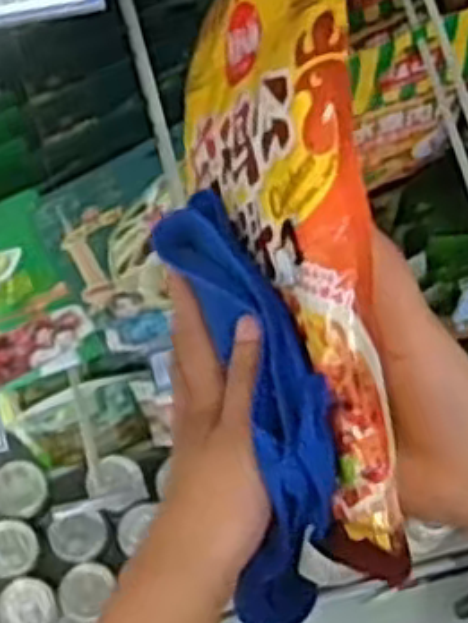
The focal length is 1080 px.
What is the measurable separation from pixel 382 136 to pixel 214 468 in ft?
1.543

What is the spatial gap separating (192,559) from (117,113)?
41.1 centimetres

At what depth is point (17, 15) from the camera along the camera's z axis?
0.962 ft

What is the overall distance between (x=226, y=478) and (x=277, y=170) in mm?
120

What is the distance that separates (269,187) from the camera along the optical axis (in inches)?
16.90

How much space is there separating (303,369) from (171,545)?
0.085 meters

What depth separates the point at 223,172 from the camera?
47.9cm

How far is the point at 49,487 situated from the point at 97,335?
0.404 meters

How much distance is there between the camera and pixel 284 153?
41.6 cm

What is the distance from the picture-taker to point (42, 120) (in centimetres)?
72.7

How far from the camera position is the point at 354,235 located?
394 mm

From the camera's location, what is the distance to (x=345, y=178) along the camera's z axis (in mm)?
393

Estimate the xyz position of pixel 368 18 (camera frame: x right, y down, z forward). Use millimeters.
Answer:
(99, -212, 813)

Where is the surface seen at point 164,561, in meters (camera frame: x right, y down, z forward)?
(-0.027, 0.097, 0.414)

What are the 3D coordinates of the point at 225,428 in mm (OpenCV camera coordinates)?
(-4, 47, 426)

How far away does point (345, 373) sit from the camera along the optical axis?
40.2 cm

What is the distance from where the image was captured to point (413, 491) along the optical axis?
432 millimetres
